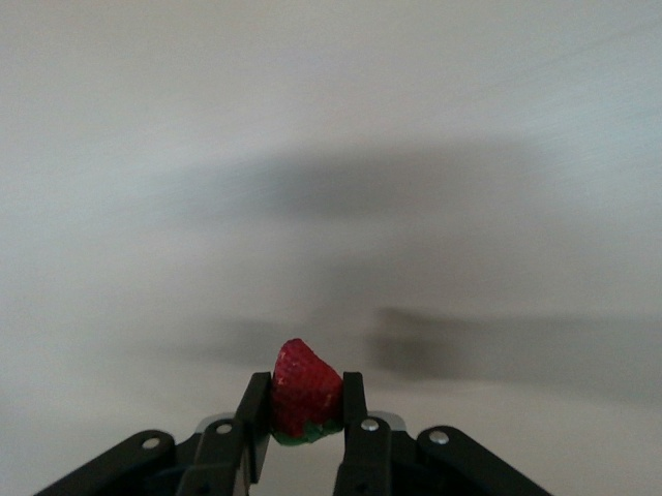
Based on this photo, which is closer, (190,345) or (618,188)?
(618,188)

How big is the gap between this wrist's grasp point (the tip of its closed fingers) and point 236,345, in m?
0.075

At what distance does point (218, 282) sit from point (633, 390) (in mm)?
199

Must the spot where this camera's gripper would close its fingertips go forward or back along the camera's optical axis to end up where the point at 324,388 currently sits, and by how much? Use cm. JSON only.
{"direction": "back", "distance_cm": 1.8}

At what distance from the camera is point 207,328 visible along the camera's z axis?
227mm

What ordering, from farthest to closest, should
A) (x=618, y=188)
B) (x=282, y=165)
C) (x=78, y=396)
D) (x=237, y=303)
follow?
1. (x=78, y=396)
2. (x=237, y=303)
3. (x=282, y=165)
4. (x=618, y=188)

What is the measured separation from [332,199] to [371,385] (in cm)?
9.6

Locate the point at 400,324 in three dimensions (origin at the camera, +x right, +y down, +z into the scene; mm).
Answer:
(32, 36, 190)

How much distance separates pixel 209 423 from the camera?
125 millimetres

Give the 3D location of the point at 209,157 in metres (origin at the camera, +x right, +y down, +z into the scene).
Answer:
(-0.063, -0.047, 0.202)

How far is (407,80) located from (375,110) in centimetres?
1.7

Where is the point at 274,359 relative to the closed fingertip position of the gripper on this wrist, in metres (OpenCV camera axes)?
(-0.021, 0.000, 0.054)

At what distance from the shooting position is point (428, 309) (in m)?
0.184

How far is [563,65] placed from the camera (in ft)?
0.483

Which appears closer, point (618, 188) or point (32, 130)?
point (618, 188)

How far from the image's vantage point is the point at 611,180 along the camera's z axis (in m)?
0.151

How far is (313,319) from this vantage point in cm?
20.5

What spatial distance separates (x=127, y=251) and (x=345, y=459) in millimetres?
191

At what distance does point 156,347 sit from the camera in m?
0.243

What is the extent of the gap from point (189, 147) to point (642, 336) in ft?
0.726

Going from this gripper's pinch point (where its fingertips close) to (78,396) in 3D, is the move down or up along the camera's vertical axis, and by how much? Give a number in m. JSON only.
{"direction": "down", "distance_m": 0.042}

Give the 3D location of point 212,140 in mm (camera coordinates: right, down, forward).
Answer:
(-61, -55, 200)

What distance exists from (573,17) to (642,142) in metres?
0.052

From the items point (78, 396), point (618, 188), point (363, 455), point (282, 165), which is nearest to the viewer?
point (363, 455)

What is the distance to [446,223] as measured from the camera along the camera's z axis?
0.569ft

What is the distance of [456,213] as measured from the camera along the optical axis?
171mm

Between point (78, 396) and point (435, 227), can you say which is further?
point (78, 396)
